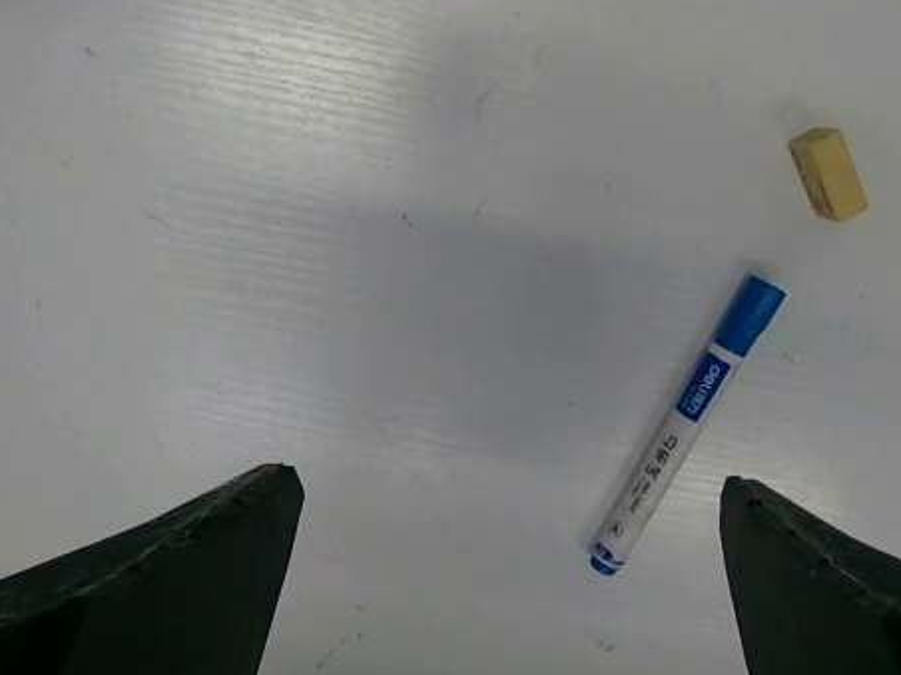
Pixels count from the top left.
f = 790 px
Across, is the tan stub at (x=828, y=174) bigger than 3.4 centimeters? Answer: no
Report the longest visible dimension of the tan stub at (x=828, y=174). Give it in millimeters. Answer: around 35 millimeters
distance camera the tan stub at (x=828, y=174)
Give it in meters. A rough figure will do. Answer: around 0.29 meters
